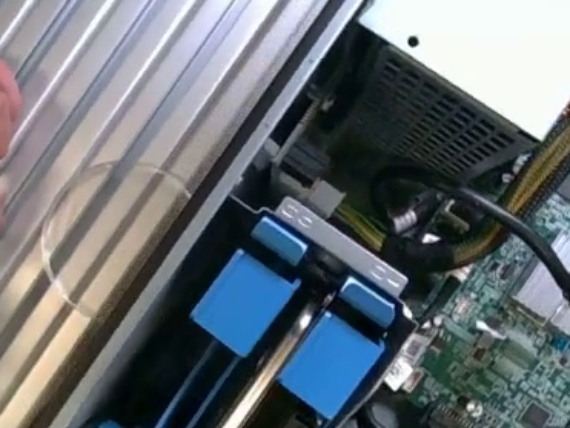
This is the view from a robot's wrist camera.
Prompt: Does the disk at 338,356 lie farther from the camera than the ribbed side panel at 134,85?
Response: No

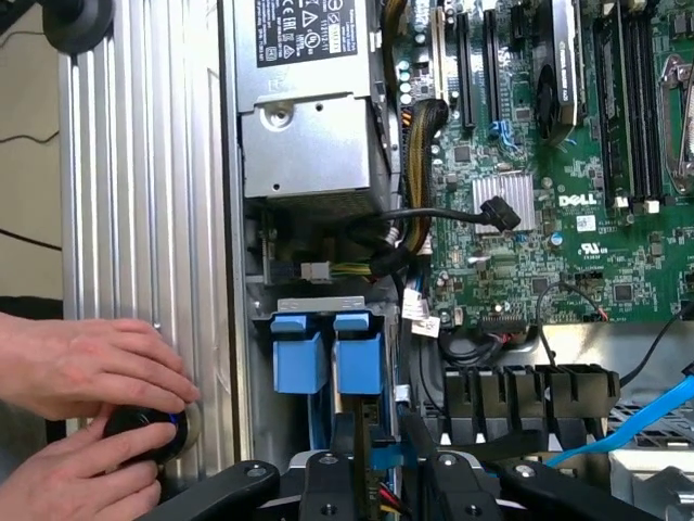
Prompt: Does the surface at 585,67 lie farther from the camera than the disk at 358,364?
Response: Yes

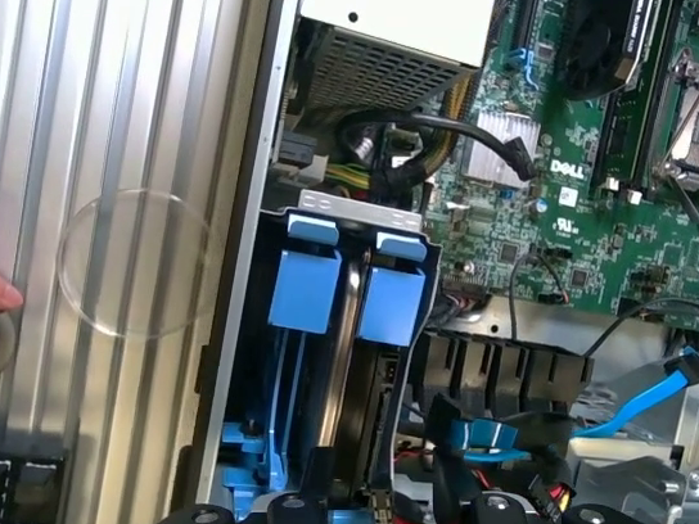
Prompt: Does the surface at 198,334 lie farther from the camera than the look-alike drive at 307,293?
Response: Yes

